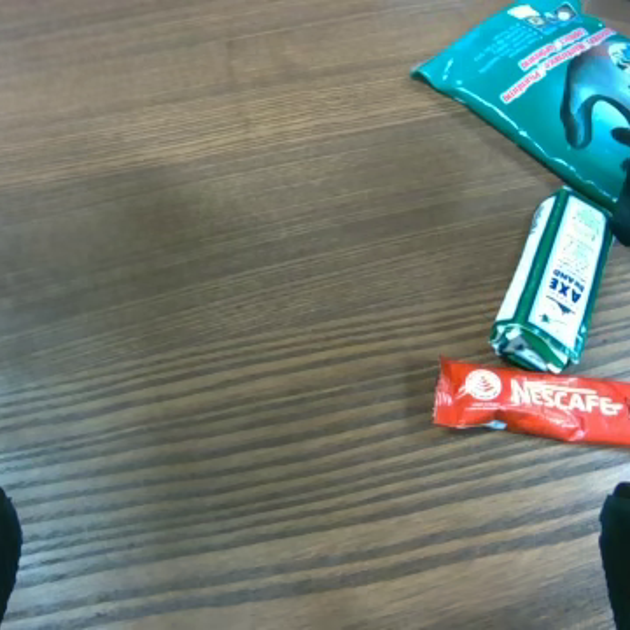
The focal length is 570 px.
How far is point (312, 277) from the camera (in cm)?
28.5
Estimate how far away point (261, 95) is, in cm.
35.0
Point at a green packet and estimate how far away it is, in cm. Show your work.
Position in the image: (539, 333)
Edges: (516, 267), (594, 295)
Size in pixels = √((594 - 516)² + (295 - 267)²) = 83 px
Actual size ≈ 3.7 cm
Distance = focal length · actual size / size in pixels = 570 · 3.7 / 83 = 25.4 cm
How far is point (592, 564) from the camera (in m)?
0.22
